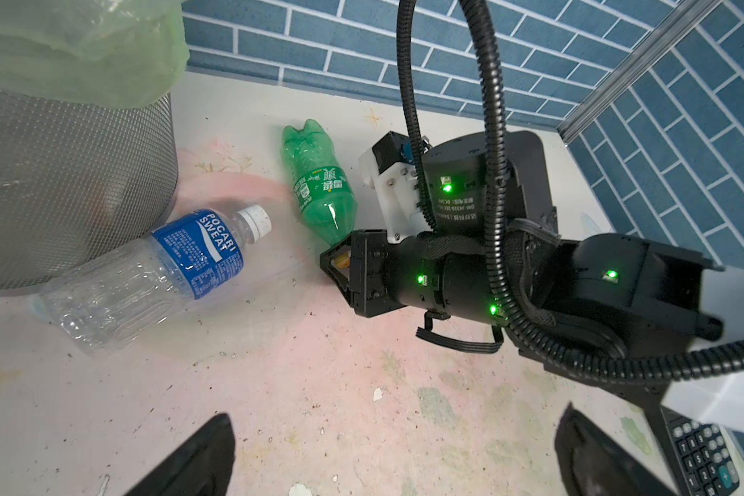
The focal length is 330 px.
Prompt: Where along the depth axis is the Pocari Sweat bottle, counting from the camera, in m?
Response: 0.250 m

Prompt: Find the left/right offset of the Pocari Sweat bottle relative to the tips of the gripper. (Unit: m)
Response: Left: 0.179 m

